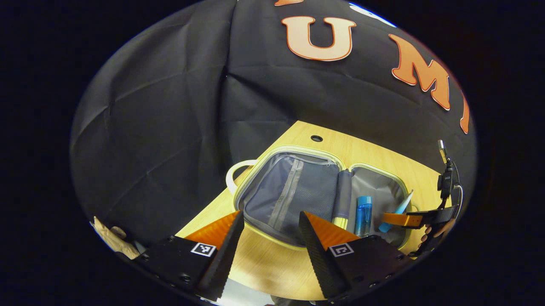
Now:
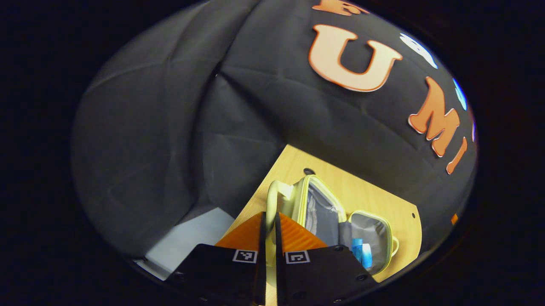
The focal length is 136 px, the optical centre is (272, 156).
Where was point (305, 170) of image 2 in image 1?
[312, 137]
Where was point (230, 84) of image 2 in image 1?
[239, 81]
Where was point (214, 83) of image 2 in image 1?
[226, 82]
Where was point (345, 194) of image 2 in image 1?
[356, 156]
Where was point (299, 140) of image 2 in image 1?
[307, 115]
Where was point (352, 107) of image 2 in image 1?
[337, 75]
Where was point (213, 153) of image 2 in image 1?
[237, 138]
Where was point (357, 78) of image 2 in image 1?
[329, 51]
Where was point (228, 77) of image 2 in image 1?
[235, 76]
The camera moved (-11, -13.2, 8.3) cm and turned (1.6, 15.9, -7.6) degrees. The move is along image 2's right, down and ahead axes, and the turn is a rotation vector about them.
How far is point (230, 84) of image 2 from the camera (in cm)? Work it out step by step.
Match in image 1: (239, 81)
Lens distortion: too large to triangulate
Depth by eye ≈ 49.7 cm
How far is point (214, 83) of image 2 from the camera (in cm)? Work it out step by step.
Match in image 1: (226, 82)
Lens distortion: too large to triangulate
Depth by eye ≈ 48.0 cm
